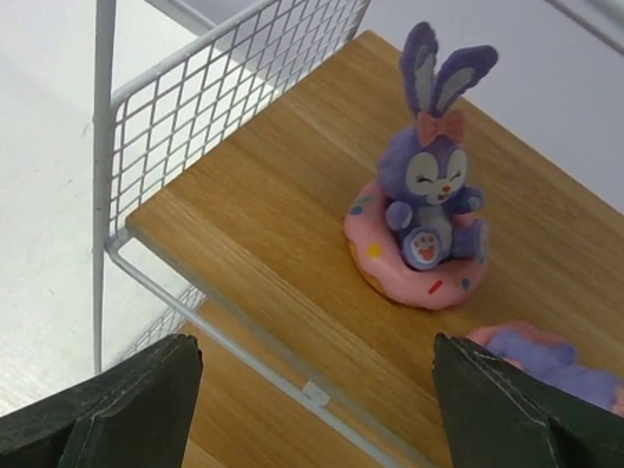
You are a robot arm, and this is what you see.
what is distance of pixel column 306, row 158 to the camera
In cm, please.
24.6 cm.
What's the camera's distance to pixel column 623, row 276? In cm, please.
27.0 cm.
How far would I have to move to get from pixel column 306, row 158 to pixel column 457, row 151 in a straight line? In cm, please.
7.0 cm.
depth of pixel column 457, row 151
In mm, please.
205 mm.
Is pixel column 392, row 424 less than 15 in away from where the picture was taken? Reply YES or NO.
YES.
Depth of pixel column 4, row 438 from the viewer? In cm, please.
7.5 cm.
